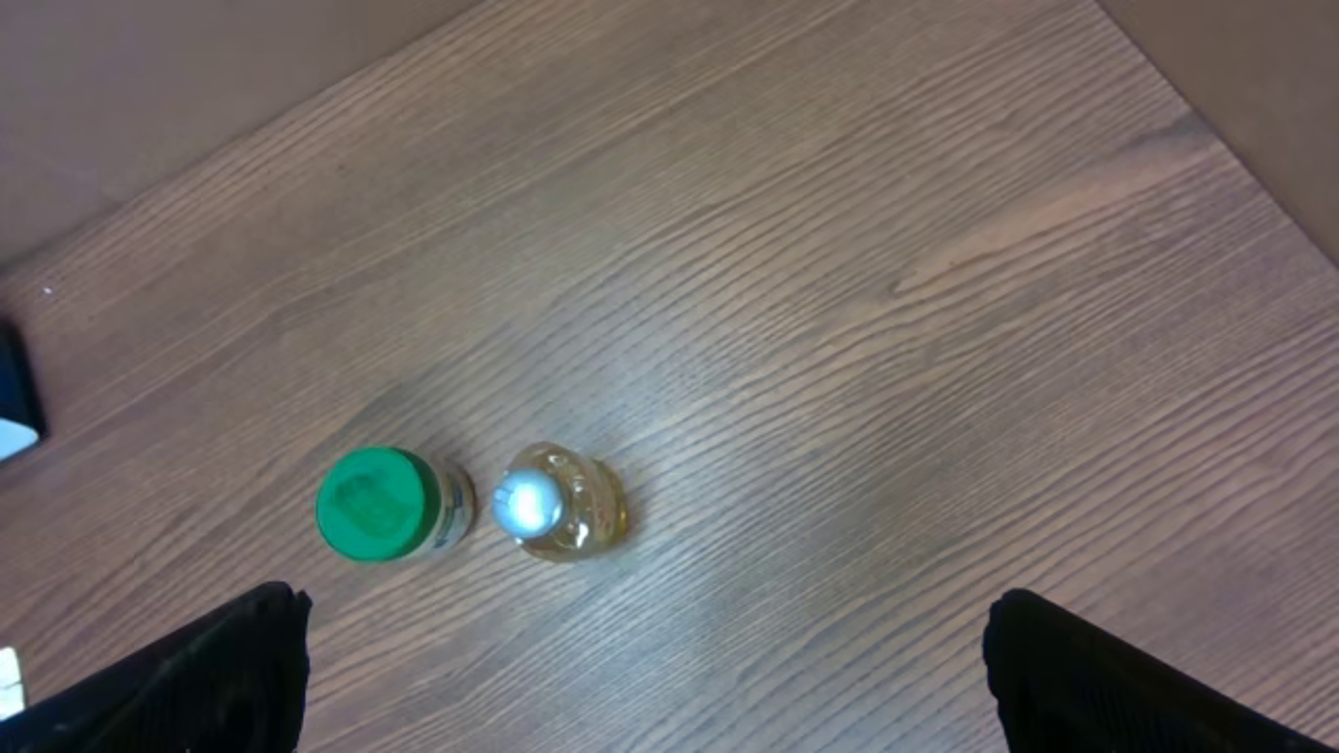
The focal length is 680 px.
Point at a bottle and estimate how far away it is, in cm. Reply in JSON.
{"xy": [559, 509], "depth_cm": 37.0}
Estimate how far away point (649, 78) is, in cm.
52.1
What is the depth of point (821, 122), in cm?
50.3
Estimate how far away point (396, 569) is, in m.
0.461
